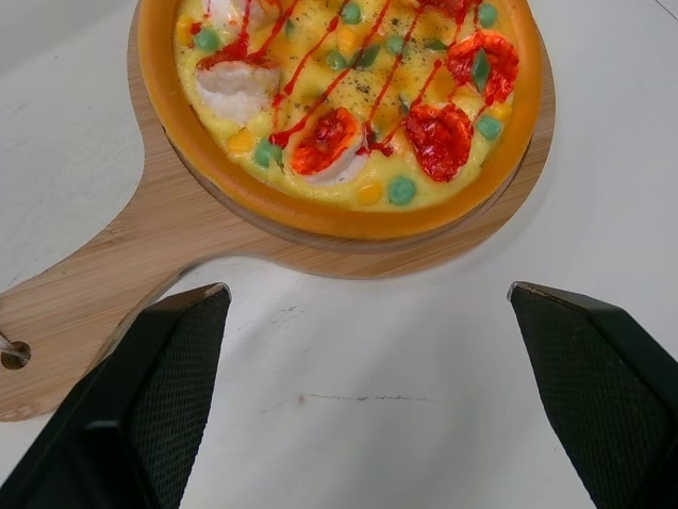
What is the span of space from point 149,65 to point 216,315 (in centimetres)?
11.3

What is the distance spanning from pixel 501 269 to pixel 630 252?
66mm

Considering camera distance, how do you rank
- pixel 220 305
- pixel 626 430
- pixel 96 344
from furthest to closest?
pixel 96 344
pixel 220 305
pixel 626 430

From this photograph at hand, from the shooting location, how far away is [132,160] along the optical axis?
16.5 centimetres

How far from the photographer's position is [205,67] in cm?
15.4

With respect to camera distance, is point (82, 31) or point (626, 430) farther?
point (82, 31)

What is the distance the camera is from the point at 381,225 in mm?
160

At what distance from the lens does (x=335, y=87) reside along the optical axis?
169mm

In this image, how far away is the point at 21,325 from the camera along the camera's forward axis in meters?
0.15

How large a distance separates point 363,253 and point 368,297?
0.058 ft

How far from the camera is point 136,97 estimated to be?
169 mm

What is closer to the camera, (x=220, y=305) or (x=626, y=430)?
(x=626, y=430)

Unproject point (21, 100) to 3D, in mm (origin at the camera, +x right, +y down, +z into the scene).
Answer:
(-128, -62, 166)

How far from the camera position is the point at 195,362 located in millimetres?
79

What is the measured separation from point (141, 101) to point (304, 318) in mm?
111

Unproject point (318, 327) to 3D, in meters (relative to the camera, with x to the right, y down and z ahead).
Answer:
(-0.008, 0.028, 0.161)

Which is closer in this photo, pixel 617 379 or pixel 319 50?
pixel 617 379

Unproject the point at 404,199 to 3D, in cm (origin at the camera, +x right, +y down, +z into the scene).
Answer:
(2.6, -2.2, 16.4)

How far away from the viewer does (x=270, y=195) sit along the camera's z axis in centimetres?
15.7

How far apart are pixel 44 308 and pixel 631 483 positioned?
17.6cm

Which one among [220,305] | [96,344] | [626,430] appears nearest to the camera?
[626,430]

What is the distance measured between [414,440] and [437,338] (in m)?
0.04

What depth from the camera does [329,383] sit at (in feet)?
0.52
